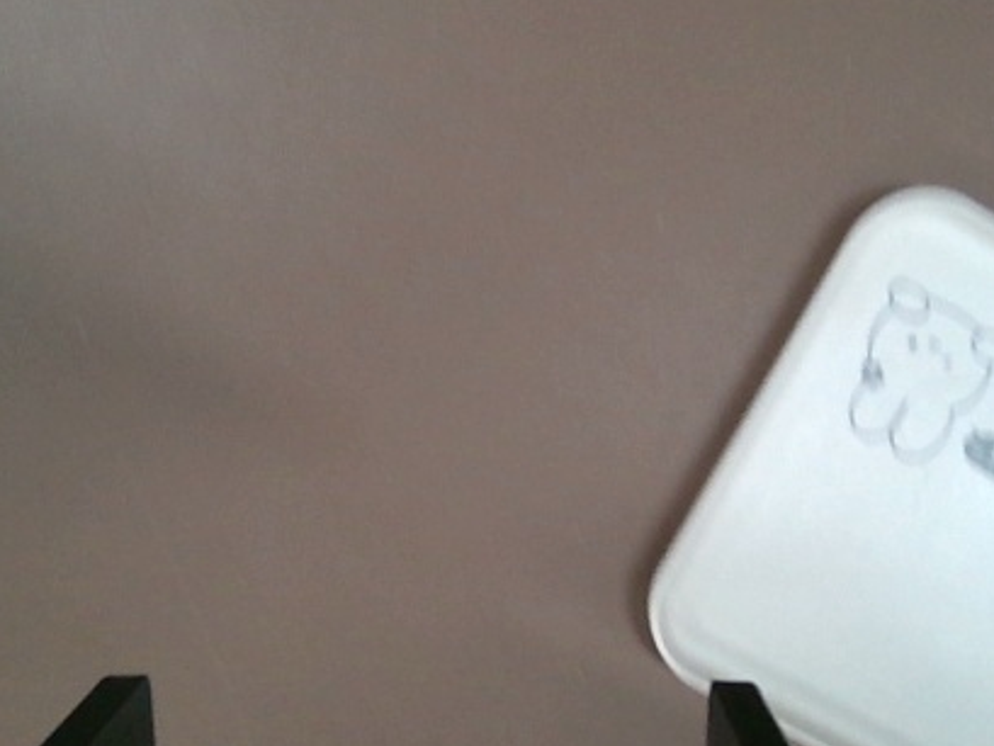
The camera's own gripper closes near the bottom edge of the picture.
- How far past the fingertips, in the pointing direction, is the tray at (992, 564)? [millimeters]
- ~207 millimeters
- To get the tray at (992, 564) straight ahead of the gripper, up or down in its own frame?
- down
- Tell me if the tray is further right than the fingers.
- yes
